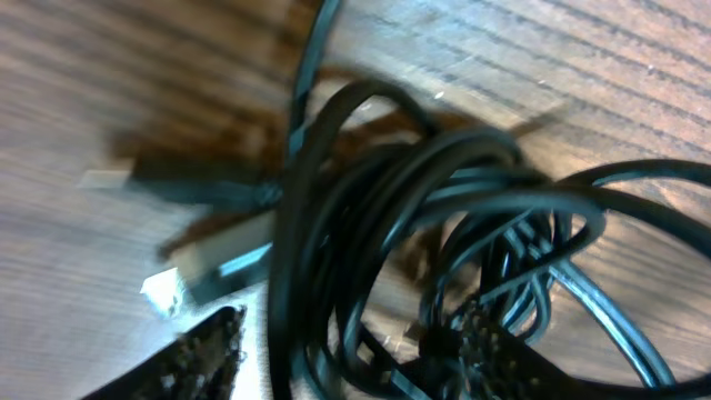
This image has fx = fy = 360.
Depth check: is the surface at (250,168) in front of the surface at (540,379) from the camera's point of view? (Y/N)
N

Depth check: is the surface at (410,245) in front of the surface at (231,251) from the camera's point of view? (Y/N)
N

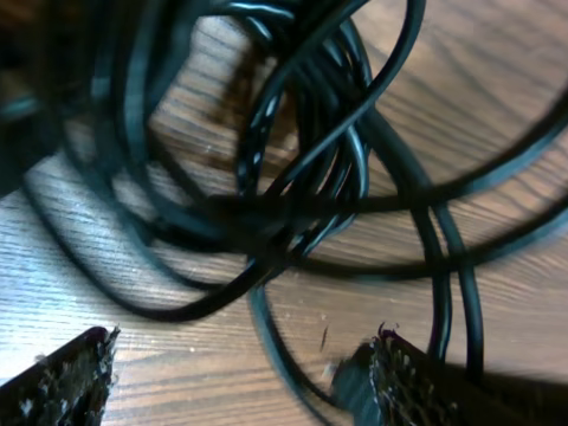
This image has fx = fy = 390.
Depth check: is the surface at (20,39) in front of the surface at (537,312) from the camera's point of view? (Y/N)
Y

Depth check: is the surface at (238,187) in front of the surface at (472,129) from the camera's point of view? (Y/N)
Y

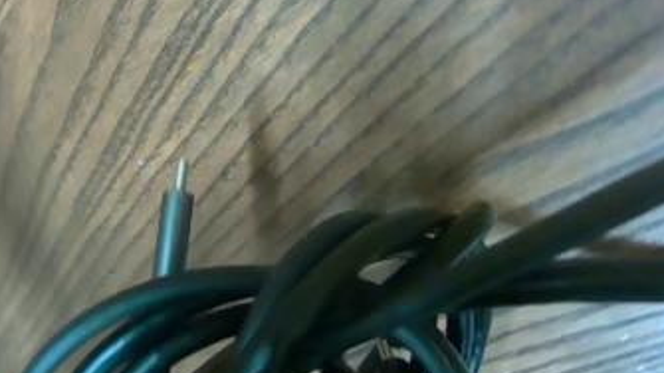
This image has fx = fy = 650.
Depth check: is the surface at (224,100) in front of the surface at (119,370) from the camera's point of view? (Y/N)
N

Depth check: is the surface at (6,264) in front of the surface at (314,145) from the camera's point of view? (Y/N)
N

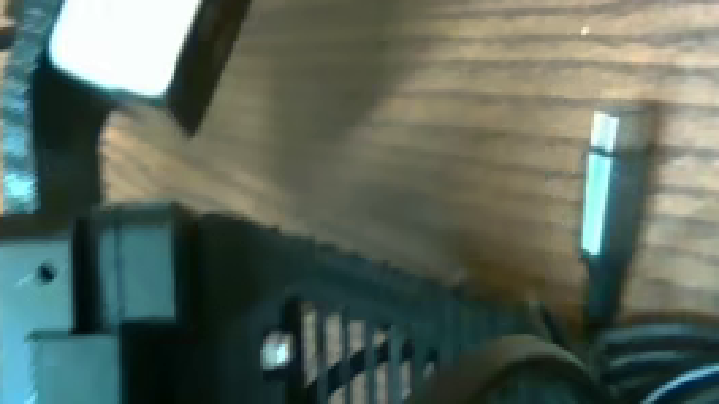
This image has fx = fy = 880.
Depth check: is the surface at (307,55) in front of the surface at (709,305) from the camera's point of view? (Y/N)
N

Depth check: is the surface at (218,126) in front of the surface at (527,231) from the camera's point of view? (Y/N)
N

